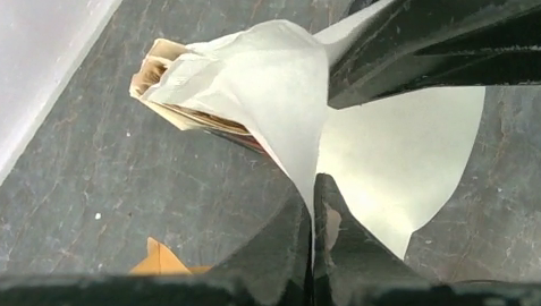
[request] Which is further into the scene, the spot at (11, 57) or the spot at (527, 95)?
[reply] spot at (11, 57)
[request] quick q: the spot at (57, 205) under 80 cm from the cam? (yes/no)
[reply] Yes
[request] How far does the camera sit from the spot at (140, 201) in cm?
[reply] 56.7
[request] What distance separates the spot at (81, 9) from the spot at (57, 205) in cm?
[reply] 24.6
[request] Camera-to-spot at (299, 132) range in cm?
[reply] 11.5
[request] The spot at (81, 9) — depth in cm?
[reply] 63.7
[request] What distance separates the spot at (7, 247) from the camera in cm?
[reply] 62.2
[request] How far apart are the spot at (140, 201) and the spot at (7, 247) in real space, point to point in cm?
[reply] 18.6
